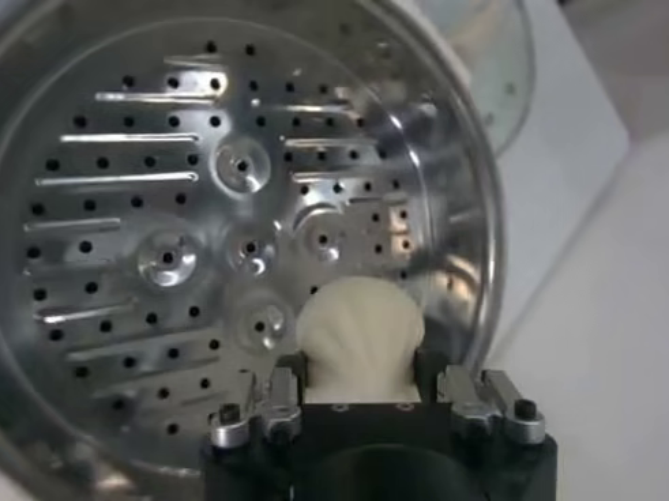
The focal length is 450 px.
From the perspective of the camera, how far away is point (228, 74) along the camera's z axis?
284 mm

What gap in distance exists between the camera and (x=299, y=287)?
0.997 ft

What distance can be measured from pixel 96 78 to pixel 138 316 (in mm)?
136

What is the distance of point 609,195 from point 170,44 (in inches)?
25.04

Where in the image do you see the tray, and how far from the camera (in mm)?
[176, 232], 271 mm

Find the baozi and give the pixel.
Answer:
[359, 336]

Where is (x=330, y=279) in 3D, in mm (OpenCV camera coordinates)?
(-3, 20, 313)

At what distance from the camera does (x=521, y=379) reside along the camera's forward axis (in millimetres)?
535

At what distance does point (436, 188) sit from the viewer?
328 millimetres

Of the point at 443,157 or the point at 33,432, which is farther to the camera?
the point at 443,157

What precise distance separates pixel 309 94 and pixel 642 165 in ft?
1.93

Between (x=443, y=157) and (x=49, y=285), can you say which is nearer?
(x=49, y=285)

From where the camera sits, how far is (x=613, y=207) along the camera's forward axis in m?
0.63

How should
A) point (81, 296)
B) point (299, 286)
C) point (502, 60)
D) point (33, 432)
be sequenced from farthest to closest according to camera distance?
point (502, 60) → point (299, 286) → point (81, 296) → point (33, 432)

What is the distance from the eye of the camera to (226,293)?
284 millimetres

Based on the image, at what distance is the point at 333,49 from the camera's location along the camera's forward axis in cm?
30.3

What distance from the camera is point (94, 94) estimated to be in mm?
252

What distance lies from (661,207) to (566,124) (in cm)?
16.5

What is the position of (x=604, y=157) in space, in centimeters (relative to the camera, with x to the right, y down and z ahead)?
(39.9, -13.8, 65.6)
